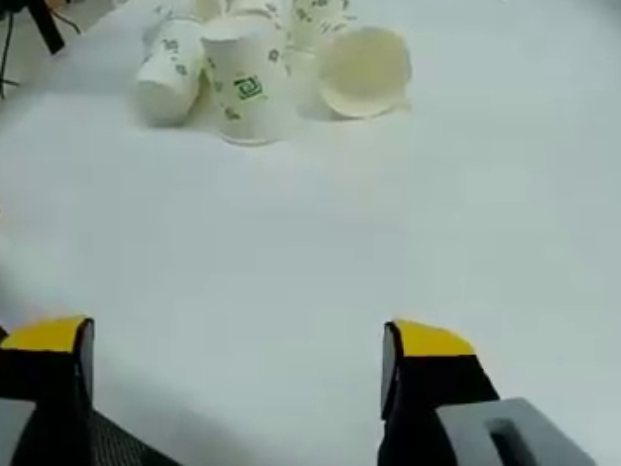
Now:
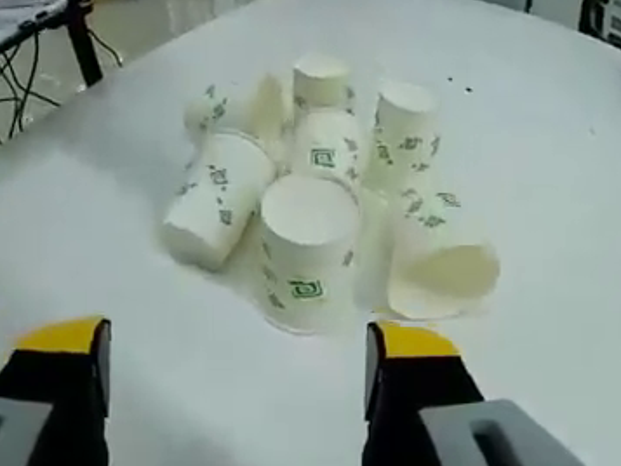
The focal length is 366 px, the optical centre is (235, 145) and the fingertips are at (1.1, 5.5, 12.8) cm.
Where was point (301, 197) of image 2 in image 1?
[231, 23]
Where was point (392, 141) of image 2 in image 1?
[306, 2]
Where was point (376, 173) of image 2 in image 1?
[301, 36]
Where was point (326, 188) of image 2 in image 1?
[250, 18]
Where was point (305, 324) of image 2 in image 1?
[257, 132]
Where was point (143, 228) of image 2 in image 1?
[118, 115]
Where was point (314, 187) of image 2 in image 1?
[238, 17]
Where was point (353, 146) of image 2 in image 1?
[274, 9]
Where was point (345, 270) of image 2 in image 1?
[276, 67]
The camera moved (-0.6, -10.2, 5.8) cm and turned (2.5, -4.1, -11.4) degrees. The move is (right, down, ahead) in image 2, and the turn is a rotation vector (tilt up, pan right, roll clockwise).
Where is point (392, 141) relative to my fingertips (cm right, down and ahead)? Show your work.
Same point in image 1: (306, 2)
Lens distortion: too large to triangulate
Depth ≈ 26.8 cm
Right of the camera ≈ 12.2 cm
Down from the camera ≈ -0.3 cm
Offset = (right, down, depth) - fingertips = (12.2, -0.3, 26.8) - (1.1, 5.5, 12.8) = (11.1, -5.8, 14.0) cm
Would the fingertips close on that exact spot? no
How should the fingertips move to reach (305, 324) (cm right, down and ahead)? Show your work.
Same point in image 1: (257, 132)
Lens distortion: too large to triangulate
Depth ≈ 20.6 cm
Right of the camera ≈ 4.3 cm
Down from the camera ≈ 11.1 cm
Offset = (right, down, depth) - fingertips = (4.3, 11.1, 20.6) - (1.1, 5.5, 12.8) = (3.2, 5.6, 7.8) cm
Would the fingertips close on that exact spot? no
